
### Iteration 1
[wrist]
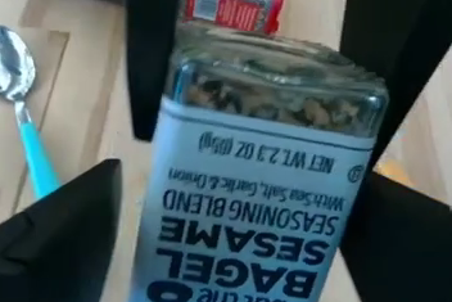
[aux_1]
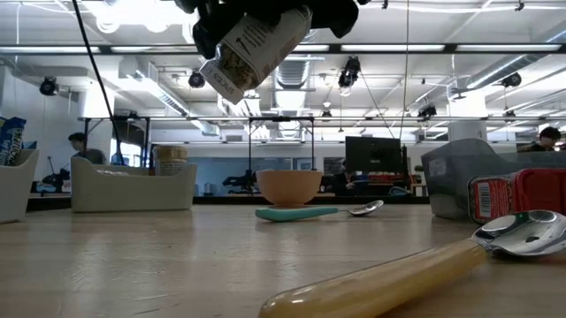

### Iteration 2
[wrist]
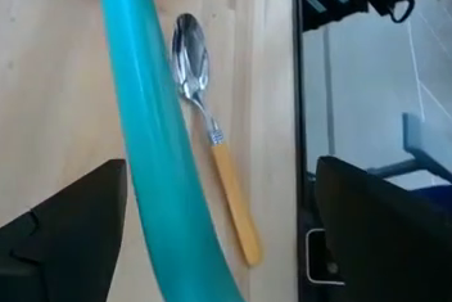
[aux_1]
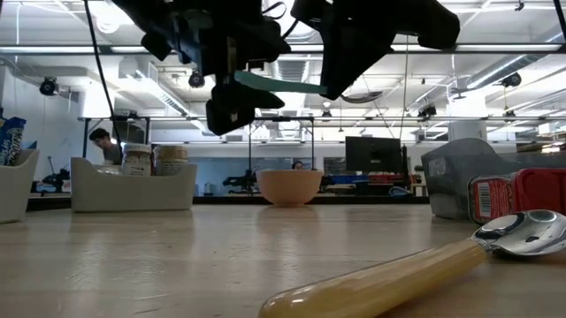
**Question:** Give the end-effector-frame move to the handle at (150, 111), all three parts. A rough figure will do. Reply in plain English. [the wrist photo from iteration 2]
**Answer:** Your fingertips get to the handle at (150, 111) if you move the hand 1 inch to the left, 1 inch up and 1 inch back.

